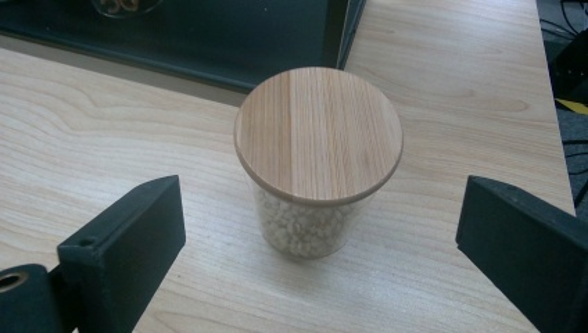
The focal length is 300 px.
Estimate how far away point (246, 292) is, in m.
0.169
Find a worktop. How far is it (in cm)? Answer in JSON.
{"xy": [104, 117], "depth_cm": 23.1}
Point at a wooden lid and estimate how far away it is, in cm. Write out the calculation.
Location: (316, 132)
Edges: (235, 136), (401, 136)
Span in pixels = 401 − 235 = 166 px
True span ≈ 6.5 cm
Depth = focal length × true span ÷ span in pixels = 300 × 6.5 ÷ 166 = 11.7 cm
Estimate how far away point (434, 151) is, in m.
0.217
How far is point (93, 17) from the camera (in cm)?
27.4
